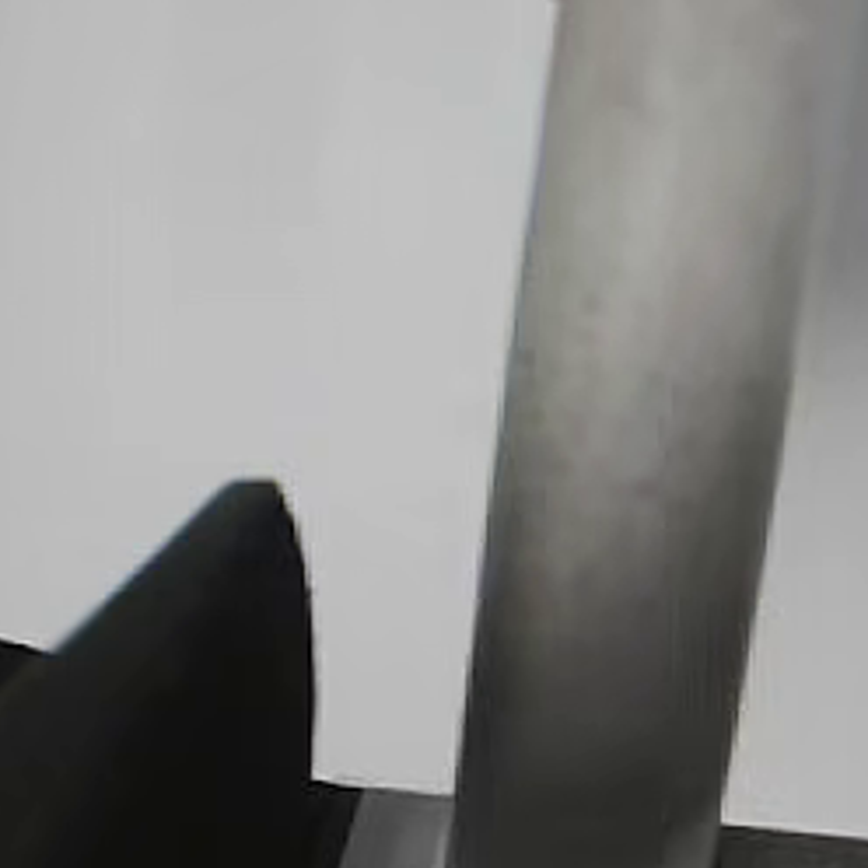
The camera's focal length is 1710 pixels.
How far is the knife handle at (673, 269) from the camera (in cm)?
11.0
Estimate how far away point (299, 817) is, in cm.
11.4
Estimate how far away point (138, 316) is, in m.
0.265
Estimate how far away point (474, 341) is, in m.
0.266
